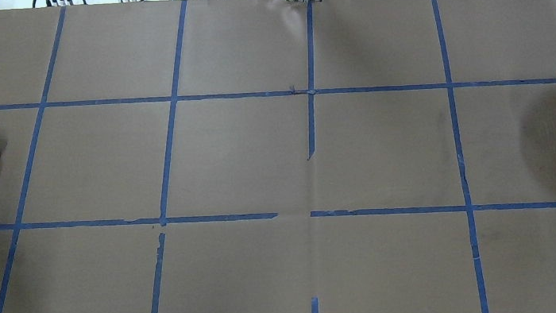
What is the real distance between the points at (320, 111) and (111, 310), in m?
0.472
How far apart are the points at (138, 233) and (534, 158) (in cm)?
65.2
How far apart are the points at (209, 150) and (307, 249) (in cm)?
24.7
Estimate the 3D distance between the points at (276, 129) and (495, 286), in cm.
43.7
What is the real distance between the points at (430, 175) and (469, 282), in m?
0.186
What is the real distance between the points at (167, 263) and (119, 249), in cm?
8.2
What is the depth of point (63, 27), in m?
1.084
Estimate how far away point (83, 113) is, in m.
0.991
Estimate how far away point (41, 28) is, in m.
1.087
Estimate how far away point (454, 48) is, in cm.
100.1
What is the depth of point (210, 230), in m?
0.880
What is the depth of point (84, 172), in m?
0.941
